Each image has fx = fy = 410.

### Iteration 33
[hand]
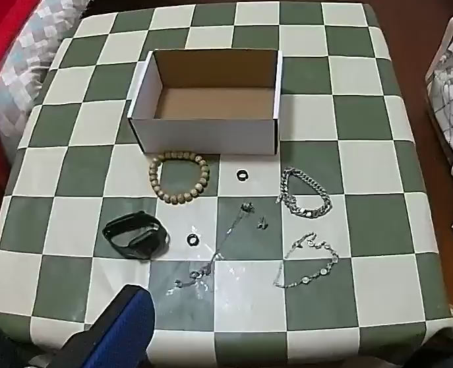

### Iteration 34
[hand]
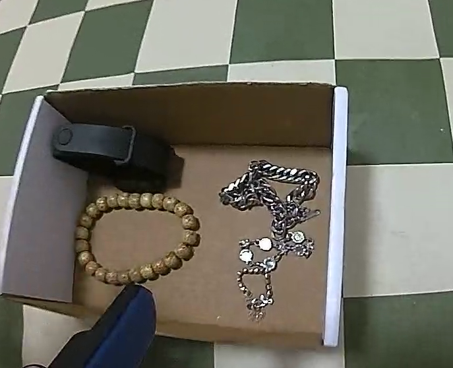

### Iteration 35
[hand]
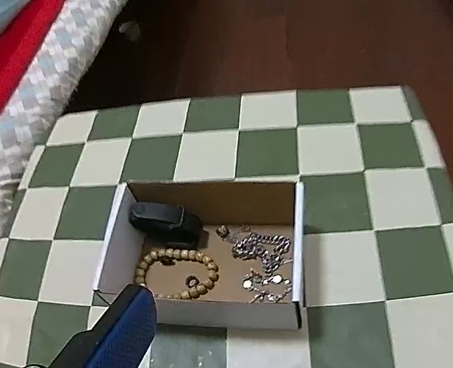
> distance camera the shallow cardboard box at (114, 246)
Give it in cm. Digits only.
37.5
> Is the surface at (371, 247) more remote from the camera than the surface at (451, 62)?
No.
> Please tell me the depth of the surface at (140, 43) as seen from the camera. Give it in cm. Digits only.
156.2
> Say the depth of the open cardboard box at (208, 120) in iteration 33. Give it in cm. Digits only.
46.2
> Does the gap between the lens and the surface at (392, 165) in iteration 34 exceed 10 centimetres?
Yes.
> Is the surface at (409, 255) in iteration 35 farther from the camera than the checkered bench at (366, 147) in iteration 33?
No.
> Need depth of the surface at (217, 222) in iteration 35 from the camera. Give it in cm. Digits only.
43.7
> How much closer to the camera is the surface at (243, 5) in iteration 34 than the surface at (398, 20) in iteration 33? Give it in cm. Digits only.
98.0
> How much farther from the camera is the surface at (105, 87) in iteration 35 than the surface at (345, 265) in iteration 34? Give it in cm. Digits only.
118.3
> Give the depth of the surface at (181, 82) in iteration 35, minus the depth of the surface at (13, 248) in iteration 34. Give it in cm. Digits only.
114.2
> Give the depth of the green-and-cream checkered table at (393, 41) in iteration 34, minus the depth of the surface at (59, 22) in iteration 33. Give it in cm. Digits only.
-47.6
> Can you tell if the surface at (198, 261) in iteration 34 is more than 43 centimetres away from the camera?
No.
